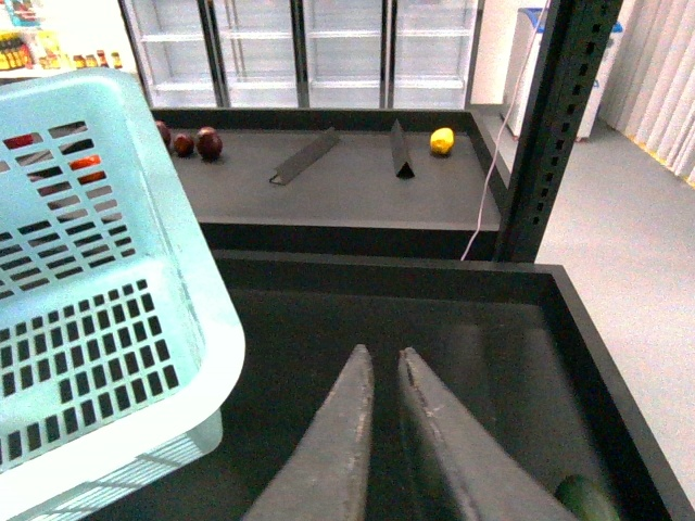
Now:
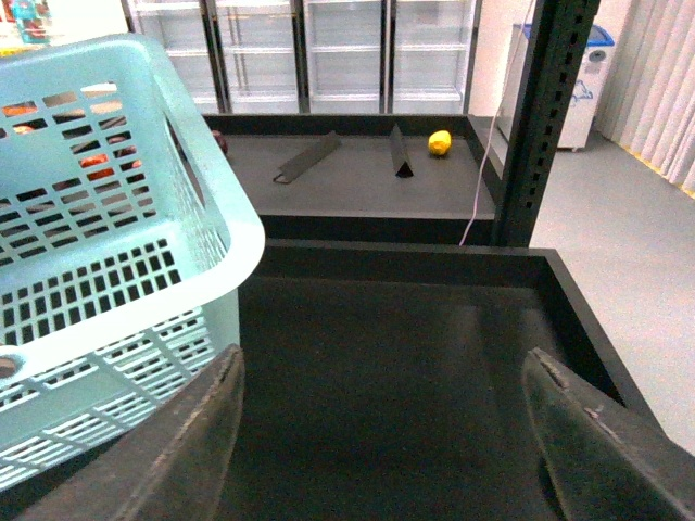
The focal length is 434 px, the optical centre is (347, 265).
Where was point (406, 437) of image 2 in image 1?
[406, 474]
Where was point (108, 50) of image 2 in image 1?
[77, 88]
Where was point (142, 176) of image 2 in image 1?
[119, 215]
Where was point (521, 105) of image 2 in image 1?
[531, 114]
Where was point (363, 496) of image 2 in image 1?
out of view
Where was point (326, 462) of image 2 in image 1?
hidden
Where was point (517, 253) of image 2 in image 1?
[522, 269]
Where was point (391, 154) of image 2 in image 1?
[392, 153]
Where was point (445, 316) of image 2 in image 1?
[447, 336]
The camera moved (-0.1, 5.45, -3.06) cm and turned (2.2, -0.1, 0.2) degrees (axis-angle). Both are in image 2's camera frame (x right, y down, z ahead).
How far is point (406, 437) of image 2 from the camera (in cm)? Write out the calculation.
In image 1: (406, 474)
Lens distortion: small
With the camera's turn undone = (406, 474) rotated by (-2.2, 0.1, -0.2) degrees = (409, 495)
Disparity in y = 495 - 437 = 58 px
Pixels from centre = 495 - 265 = 230 px
Depth = (focal length * move down - pixels from centre * move ahead) / disparity = (434 * 5.45 - 230 * (-3.06)) / 58 = (2365.3 - (-703.8)) / 58 = 3069.1 / 58 = 52.9 cm
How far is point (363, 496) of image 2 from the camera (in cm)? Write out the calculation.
In image 1: out of view, so can't triangulate
Estimated depth ≈ 46.7 cm
